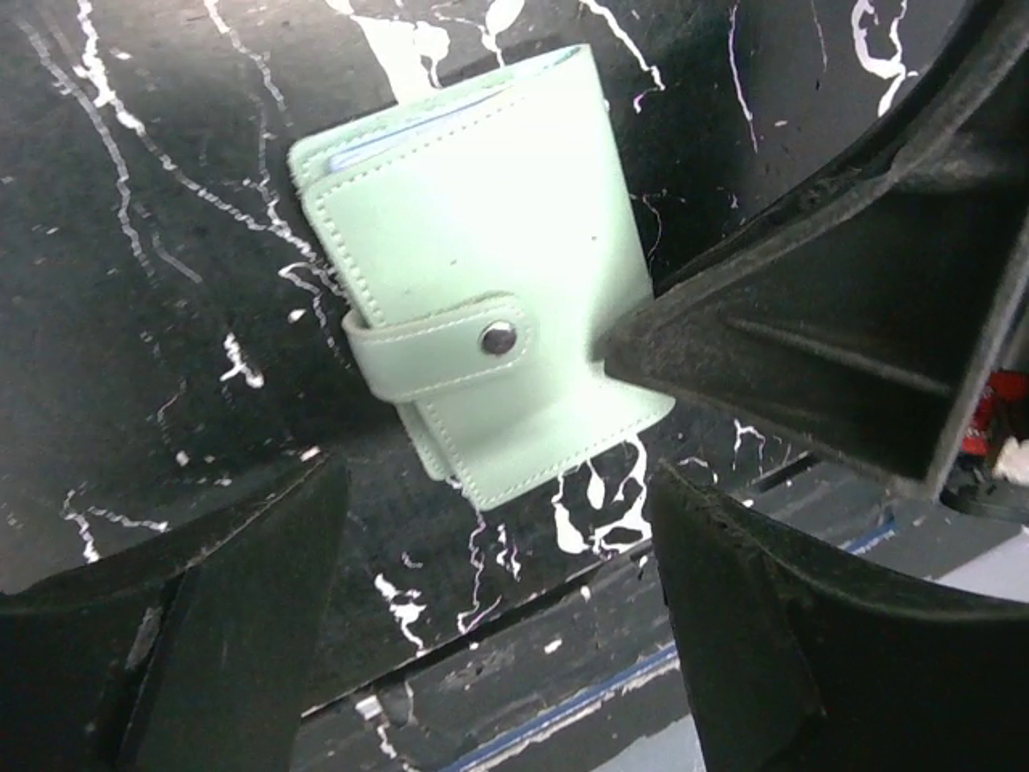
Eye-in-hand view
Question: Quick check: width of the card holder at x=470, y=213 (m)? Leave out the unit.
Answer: 0.078

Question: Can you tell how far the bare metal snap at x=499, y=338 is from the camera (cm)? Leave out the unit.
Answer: 15.9

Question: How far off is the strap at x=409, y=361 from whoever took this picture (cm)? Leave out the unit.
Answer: 15.5

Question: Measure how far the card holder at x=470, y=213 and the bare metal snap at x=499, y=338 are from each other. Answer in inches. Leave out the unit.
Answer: 1.2

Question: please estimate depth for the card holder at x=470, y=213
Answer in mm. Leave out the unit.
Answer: 147

